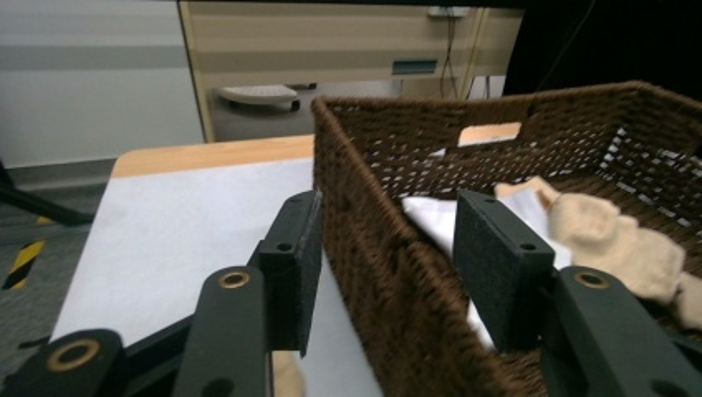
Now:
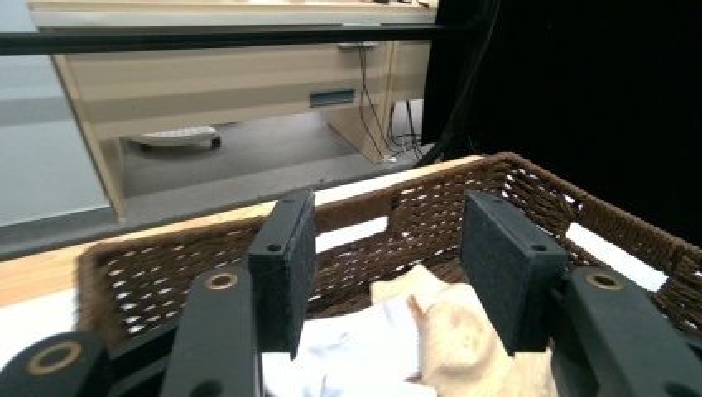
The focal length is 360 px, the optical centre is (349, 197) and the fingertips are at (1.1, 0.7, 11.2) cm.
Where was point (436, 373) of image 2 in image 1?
[568, 239]
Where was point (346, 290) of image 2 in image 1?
[474, 187]
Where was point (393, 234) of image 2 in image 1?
[523, 141]
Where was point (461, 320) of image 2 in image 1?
[587, 208]
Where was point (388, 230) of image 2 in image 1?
[518, 138]
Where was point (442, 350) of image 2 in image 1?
[573, 224]
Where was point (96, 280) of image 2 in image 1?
[335, 120]
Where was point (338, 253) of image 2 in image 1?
[476, 150]
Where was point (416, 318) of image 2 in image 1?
[544, 205]
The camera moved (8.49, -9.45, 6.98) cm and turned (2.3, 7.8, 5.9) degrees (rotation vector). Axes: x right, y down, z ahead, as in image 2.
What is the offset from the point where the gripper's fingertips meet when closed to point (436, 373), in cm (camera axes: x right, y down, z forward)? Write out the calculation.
Match in image 1: (568, 239)
Lens distortion: small
With the camera's turn undone = (568, 239) rotated by (-2.3, -7.8, -5.9) degrees = (510, 231)
Disparity in y = 231 - 373 = -142 px
Pixels from centre = 231 - 197 = 34 px
Depth = (focal length * move down - pixels from centre * move ahead) / disparity = (360 * (-9.45) - 34 * 6.98) / (-142) = (-3402 - 237.32) / (-142) = -3639.32 / (-142) = 25.6 cm
Right of the camera = (x - centre x) * depth / focal length = (436 - 349) * 25.6 / 360 = 6.2 cm
Down from the camera = (y - centre y) * depth / focal length = (373 - 197) * 25.6 / 360 = 12.5 cm
Offset = (right, down, depth) - fingertips = (6.2, 12.5, 25.6) - (1.1, 0.7, 11.2) = (5.1, 11.8, 14.4) cm
Would closing now pinch that exact spot? no
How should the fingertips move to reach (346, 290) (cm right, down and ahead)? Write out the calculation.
Match in image 1: (474, 187)
Lens distortion: small
With the camera's turn undone = (474, 187) rotated by (-2.3, -7.8, -5.9) degrees = (420, 192)
Disparity in y = 192 - 290 = -98 px
Pixels from centre = 192 - 197 = -5 px
Depth = (focal length * move down - pixels from centre * move ahead) / disparity = (360 * (-9.45) - (-5) * 6.98) / (-98) = (-3402 - (-34.9)) / (-98) = -3367.1 / (-98) = 34.4 cm
Right of the camera = (x - centre x) * depth / focal length = (346 - 349) * 34.4 / 360 = -0.3 cm
Down from the camera = (y - centre y) * depth / focal length = (290 - 197) * 34.4 / 360 = 8.9 cm
Offset = (right, down, depth) - fingertips = (-0.3, 8.9, 34.4) - (1.1, 0.7, 11.2) = (-1.4, 8.2, 23.2) cm
Would closing now pinch that exact spot? no
